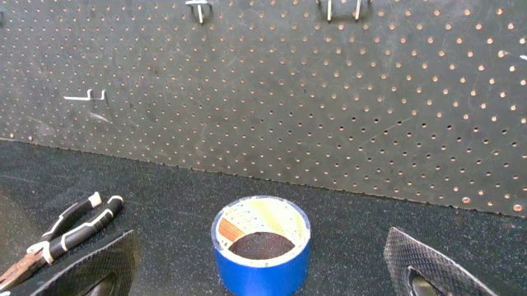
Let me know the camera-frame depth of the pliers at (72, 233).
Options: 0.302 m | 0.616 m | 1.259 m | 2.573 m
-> 0.302 m
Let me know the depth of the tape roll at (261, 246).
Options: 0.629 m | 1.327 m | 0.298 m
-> 0.298 m
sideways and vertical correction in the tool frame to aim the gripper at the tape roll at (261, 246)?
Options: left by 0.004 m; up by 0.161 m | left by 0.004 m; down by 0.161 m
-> left by 0.004 m; down by 0.161 m
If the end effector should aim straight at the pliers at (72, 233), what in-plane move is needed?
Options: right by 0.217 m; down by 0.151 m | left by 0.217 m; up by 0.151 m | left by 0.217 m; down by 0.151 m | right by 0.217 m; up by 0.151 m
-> left by 0.217 m; down by 0.151 m
